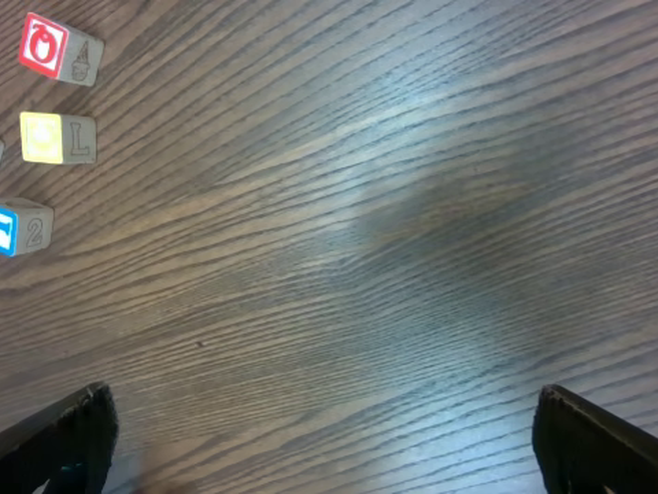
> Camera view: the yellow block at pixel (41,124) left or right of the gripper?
left
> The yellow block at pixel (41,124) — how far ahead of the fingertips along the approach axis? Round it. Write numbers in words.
twenty centimetres
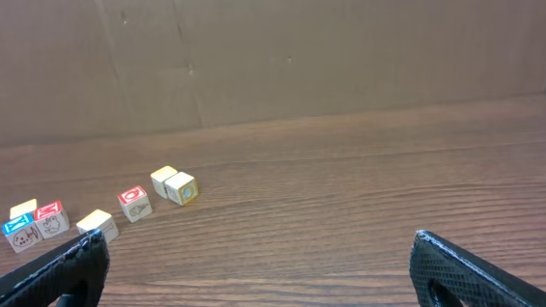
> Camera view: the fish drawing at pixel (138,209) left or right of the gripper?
left
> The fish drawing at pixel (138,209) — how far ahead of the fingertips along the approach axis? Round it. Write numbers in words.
twenty-five centimetres
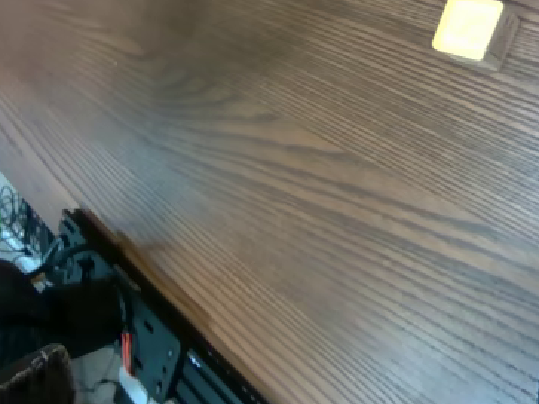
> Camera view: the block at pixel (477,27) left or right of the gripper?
right
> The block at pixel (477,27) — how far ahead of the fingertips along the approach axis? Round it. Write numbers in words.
eighteen centimetres
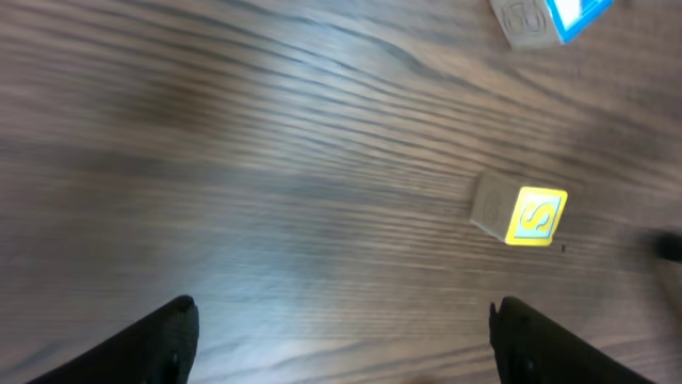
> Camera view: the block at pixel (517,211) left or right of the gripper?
right
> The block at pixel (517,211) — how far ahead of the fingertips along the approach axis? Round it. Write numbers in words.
seven centimetres
